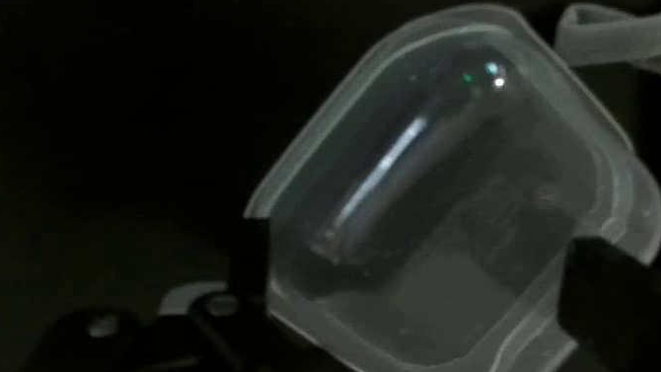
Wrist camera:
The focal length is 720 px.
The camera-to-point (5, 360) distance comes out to 16.4 cm.
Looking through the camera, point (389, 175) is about 17.0 cm away.
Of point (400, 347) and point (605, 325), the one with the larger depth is point (400, 347).
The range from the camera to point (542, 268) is 18.3 cm.
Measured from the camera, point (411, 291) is 18.0 cm away.
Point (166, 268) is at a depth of 17.0 cm.
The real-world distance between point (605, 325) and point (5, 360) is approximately 13.2 cm.
